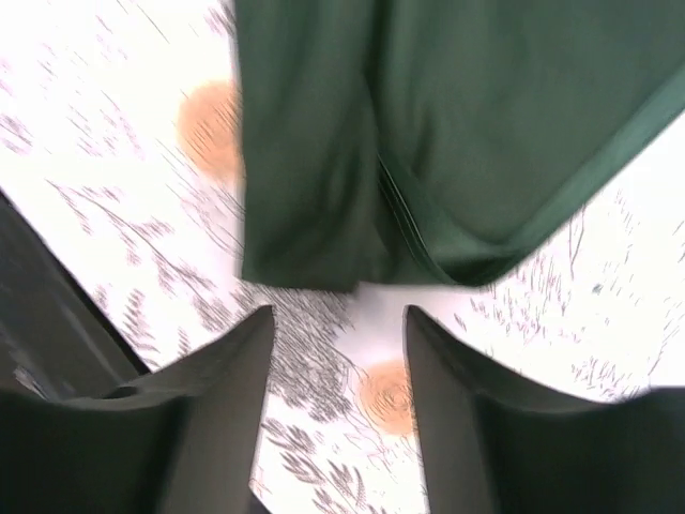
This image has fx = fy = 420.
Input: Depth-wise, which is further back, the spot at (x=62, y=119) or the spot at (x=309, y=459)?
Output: spot at (x=309, y=459)
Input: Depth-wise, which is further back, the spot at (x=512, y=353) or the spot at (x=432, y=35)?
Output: spot at (x=512, y=353)
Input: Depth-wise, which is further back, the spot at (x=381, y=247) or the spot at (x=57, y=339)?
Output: spot at (x=57, y=339)
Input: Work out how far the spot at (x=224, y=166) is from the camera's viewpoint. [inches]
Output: 7.1
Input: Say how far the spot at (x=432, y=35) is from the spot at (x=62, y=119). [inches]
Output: 6.5
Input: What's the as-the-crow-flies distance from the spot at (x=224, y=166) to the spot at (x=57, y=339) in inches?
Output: 5.7
